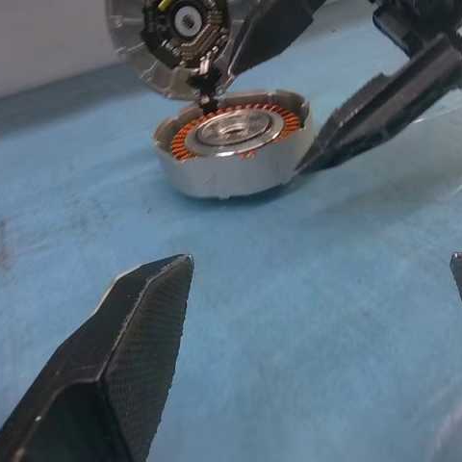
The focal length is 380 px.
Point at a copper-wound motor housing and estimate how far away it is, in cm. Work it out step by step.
Position in the image: (240, 149)
Edge pixels: (162, 166), (312, 124)
Span in the image = sqrt((312 - 162)^2 + (166 - 124)^2) = 156 px
Real span: about 9.1 cm
Distance from the camera = focal length * real span / span in the image = 380 * 9.1 / 156 = 22.2 cm
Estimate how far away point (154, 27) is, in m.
0.207
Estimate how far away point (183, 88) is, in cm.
22.8
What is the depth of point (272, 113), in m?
0.232
